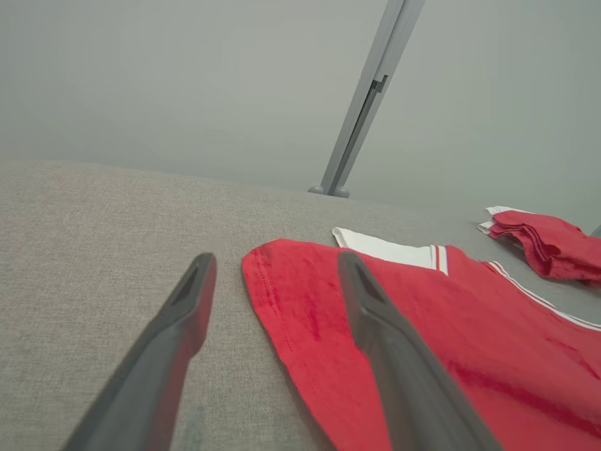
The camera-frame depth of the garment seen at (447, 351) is 23.1 centimeters.
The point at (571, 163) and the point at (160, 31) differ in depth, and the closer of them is the point at (160, 31).
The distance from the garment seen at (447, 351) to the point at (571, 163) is 99.4 centimeters.
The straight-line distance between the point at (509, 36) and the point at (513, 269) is 54.5 centimeters.
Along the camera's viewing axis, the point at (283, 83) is 61.7 centimeters out.
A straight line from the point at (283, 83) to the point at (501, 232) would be 46.9 centimeters long.
